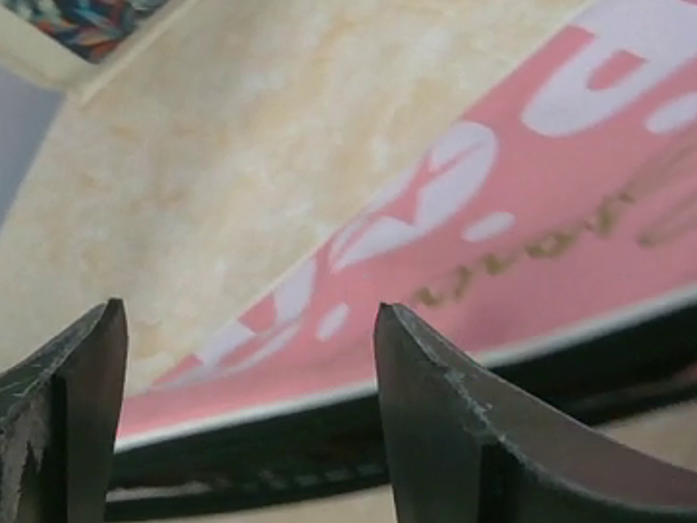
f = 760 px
The pink cover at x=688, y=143 sits on which side of the fingers, left or right?
Right.

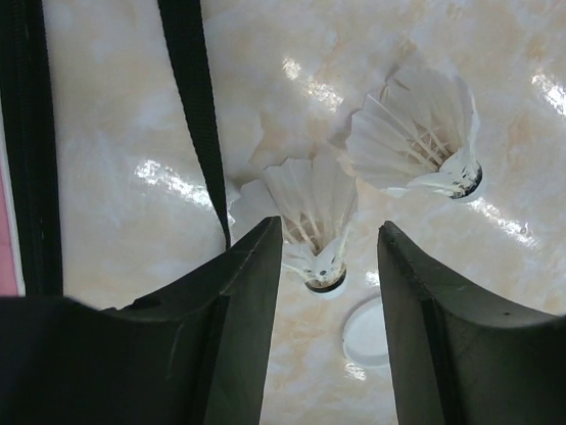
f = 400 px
The white round lid at x=364, y=337 sits on which side of the fingers, left or right?
Right.

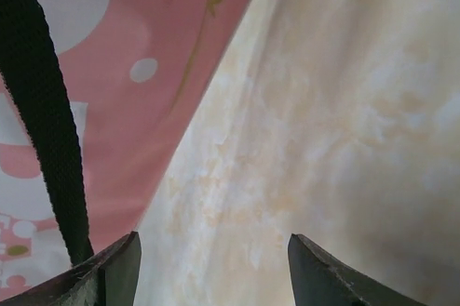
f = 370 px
The pink cover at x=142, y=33 sits on which side of the fingers, left or right?
Left.

